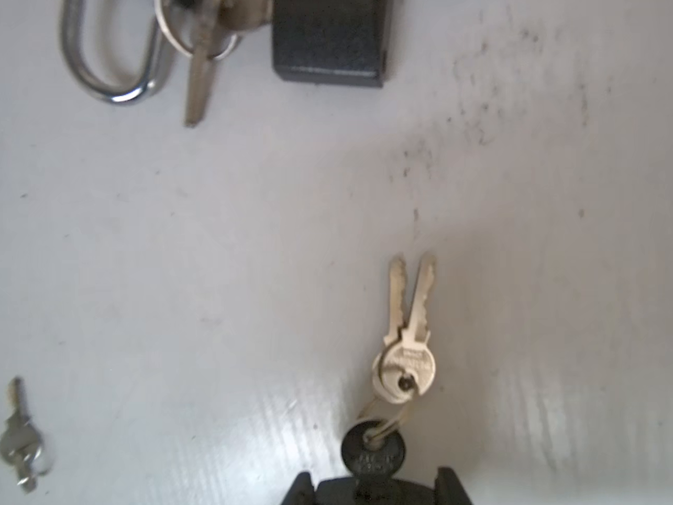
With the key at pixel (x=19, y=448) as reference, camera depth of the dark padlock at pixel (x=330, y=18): closer.
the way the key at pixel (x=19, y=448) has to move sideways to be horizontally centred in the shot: right.
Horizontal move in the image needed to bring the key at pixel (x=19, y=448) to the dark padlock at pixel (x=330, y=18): right.
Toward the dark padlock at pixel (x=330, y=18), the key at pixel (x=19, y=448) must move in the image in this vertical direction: up.
